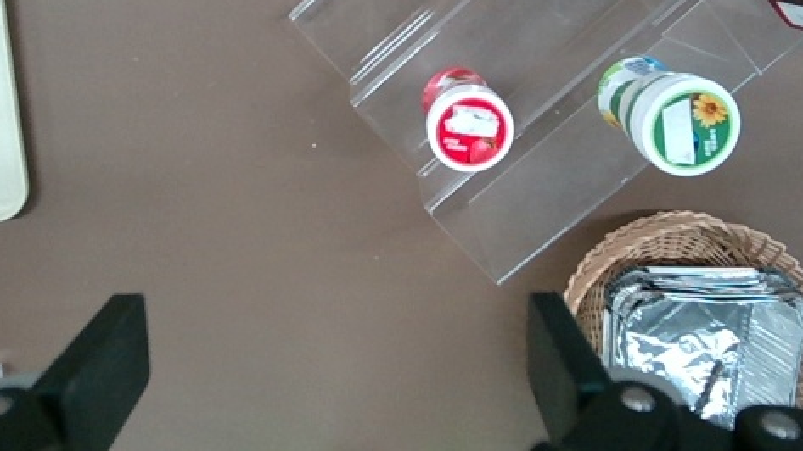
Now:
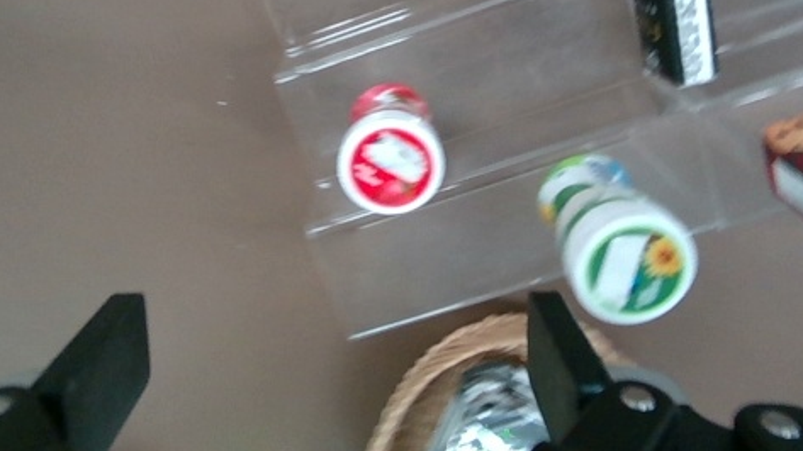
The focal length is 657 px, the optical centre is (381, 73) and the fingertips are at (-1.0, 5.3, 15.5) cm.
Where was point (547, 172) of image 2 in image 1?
[597, 85]
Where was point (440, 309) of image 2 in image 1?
[559, 232]
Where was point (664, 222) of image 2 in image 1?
[700, 82]
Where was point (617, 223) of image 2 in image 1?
[661, 97]
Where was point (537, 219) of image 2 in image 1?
[605, 126]
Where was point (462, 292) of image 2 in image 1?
[570, 212]
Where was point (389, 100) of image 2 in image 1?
[448, 82]
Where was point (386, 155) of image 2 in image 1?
[463, 123]
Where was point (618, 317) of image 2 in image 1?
[696, 170]
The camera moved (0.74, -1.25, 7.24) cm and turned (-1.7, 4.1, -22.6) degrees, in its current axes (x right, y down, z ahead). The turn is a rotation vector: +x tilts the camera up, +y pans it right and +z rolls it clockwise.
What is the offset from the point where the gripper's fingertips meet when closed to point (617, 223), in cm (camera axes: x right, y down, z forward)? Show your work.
In image 1: (661, 97)
Lens distortion: small
With the camera's turn undone = (661, 97) rotated by (1.7, -4.1, 22.6) degrees = (582, 171)
Shift in y = 171 - 223 = -52 px
Pixels from centre = 171 - 73 = 98 px
Depth = (focal length * move down - pixels from centre * move ahead) / shift = (657 * (-1.25) - 98 * 7.24) / (-52) = (-821.25 - 709.52) / (-52) = -1530.77 / (-52) = 29.4 cm
Right of the camera ~ 10.7 cm
Down from the camera ~ 6.8 cm
From the fingertips = (right, down, depth) - fingertips = (10.7, 6.8, 29.4) - (-1.0, 5.3, 15.5) = (11.7, 1.5, 13.9) cm
Is that point where the fingertips would close? no
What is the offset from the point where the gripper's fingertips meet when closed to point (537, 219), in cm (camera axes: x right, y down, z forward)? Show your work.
In image 1: (605, 126)
Lens distortion: small
With the camera's turn undone = (605, 126) rotated by (1.7, -4.1, 22.6) degrees = (522, 177)
Shift in y = 177 - 219 = -42 px
Pixels from centre = 177 - 73 = 104 px
Depth = (focal length * move down - pixels from centre * move ahead) / shift = (657 * (-1.25) - 104 * 7.24) / (-42) = (-821.25 - 752.96) / (-42) = -1574.21 / (-42) = 37.5 cm
Right of the camera = (x - centre x) * depth / focal length = (537 - 381) * 37.5 / 657 = 8.9 cm
Down from the camera = (y - centre y) * depth / focal length = (219 - 73) * 37.5 / 657 = 8.3 cm
From the fingertips = (right, down, depth) - fingertips = (8.9, 8.3, 37.5) - (-1.0, 5.3, 15.5) = (9.9, 3.0, 22.0) cm
Is that point where the fingertips would close? no
